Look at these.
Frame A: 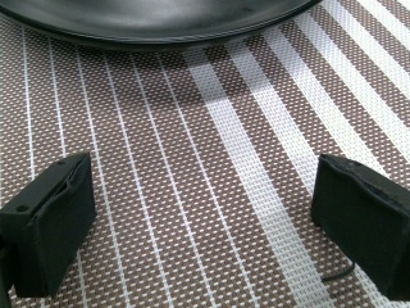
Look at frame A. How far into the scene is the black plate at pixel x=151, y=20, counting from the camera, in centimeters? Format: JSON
{"answer_cm": 14.3}

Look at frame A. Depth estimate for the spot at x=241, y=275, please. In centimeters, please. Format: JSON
{"answer_cm": 9.2}

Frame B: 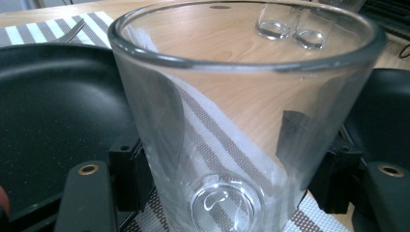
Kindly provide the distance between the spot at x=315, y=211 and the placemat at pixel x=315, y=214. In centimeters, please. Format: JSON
{"answer_cm": 0.2}

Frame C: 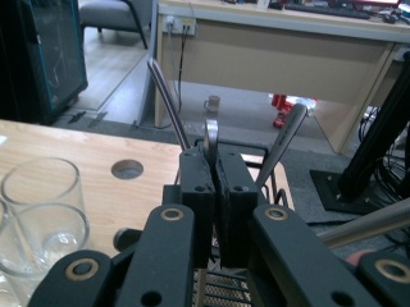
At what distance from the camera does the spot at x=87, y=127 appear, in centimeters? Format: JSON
{"answer_cm": 168.3}

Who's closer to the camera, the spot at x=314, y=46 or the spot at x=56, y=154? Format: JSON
{"answer": "spot at x=56, y=154"}

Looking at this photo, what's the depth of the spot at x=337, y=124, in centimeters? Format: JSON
{"answer_cm": 184.1}

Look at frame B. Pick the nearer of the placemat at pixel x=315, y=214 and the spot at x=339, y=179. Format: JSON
{"answer": "spot at x=339, y=179"}

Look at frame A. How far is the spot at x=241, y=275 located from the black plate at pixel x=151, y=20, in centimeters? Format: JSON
{"answer_cm": 12.8}

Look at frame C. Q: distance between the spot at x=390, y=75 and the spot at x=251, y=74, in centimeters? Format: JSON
{"answer_cm": 70.3}

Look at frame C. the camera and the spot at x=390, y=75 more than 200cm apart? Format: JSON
{"answer": false}

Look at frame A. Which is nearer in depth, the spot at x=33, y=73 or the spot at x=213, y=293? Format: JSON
{"answer": "spot at x=213, y=293"}

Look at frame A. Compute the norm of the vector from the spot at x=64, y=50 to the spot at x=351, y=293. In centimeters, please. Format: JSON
{"answer_cm": 15.8}

